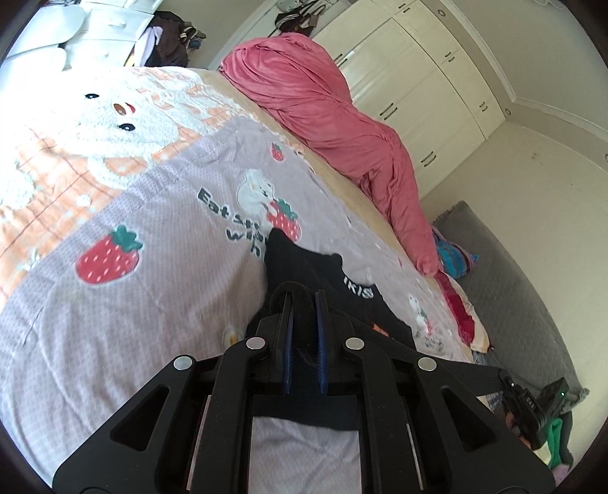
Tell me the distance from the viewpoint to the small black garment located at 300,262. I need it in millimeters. 335mm.
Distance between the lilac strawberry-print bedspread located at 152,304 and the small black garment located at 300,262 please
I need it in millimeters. 213mm.
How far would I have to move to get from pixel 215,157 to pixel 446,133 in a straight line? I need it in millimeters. 3010mm.
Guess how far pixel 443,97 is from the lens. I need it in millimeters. 2039mm.
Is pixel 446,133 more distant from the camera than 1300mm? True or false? True.
